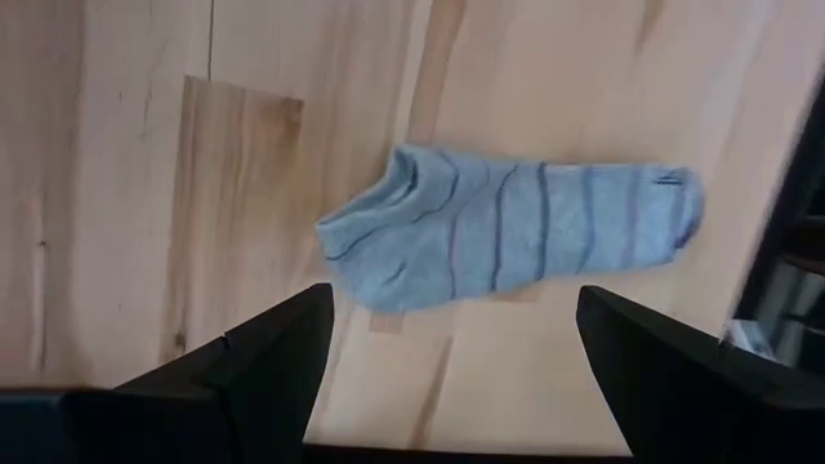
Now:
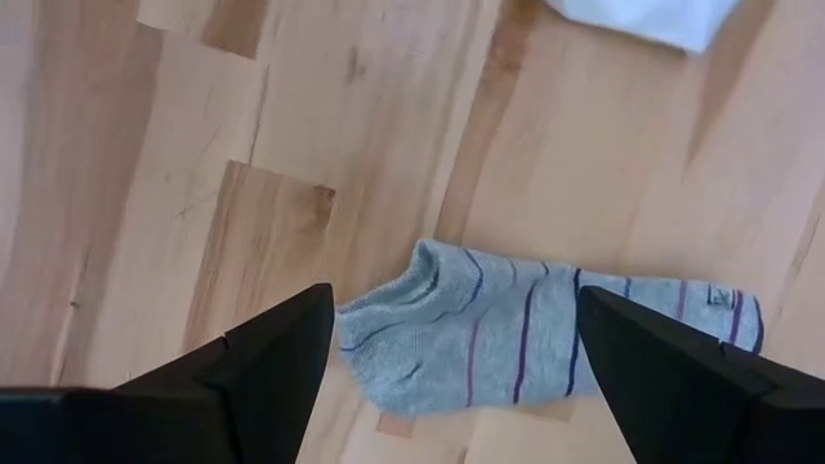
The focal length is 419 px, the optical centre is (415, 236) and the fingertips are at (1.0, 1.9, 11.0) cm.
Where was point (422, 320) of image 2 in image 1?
[404, 221]
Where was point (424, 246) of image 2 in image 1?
[400, 151]
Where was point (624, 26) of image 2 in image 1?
out of view
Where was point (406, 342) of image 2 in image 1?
[390, 244]
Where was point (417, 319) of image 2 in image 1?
[399, 221]
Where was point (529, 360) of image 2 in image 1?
[504, 251]
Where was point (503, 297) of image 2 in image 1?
[477, 193]
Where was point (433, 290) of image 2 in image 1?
[412, 192]
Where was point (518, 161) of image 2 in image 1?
[482, 61]
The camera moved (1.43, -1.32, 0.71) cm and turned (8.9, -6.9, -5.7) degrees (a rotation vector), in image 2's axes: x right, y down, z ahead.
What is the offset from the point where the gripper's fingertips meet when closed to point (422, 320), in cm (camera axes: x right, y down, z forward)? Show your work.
Match in image 1: (404, 221)
Lens distortion: small
Corrected for the turn = (404, 221) rotated by (-8.9, 6.9, 5.7) degrees = (453, 288)
Shift in y = 288 - 320 = -32 px
Pixels from centre = 288 - 236 = 52 px
Depth = (focal length · move down - pixels from centre · move ahead) / shift = (419 · (-1.32) - 52 · 0.71) / (-32) = (-553.08 - 36.92) / (-32) = -590 / (-32) = 18.4 cm
Right of the camera = (x - centre x) · depth / focal length = (422 - 415) · 18.4 / 419 = 0.3 cm
Down from the camera = (y - centre y) · depth / focal length = (320 - 236) · 18.4 / 419 = 3.7 cm
Offset = (right, down, depth) - fingertips = (0.3, 3.7, 18.4) - (1.0, 1.9, 11.0) = (-0.7, 1.8, 7.4) cm
Would closing now pinch that exact spot? no
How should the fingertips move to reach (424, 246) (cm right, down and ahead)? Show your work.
Match in image 1: (400, 151)
Lens distortion: small
Corrected for the turn = (400, 151) rotated by (-8.9, 6.9, 5.7) degrees = (456, 218)
Shift in x = 456 - 424 = 32 px
Pixels from centre = 456 - 415 = 41 px
Depth = (focal length · move right - pixels from centre · move ahead) / shift = (419 · 1.43 - 41 · 0.71) / 32 = (599.17 - 29.11) / 32 = 570.06 / 32 = 17.8 cm
Right of the camera = (x - centre x) · depth / focal length = (424 - 415) · 17.8 / 419 = 0.4 cm
Down from the camera = (y - centre y) · depth / focal length = (246 - 236) · 17.8 / 419 = 0.4 cm
Offset = (right, down, depth) - fingertips = (0.4, 0.4, 17.8) - (1.0, 1.9, 11.0) = (-0.6, -1.5, 6.8) cm
Would closing now pinch that exact spot? no
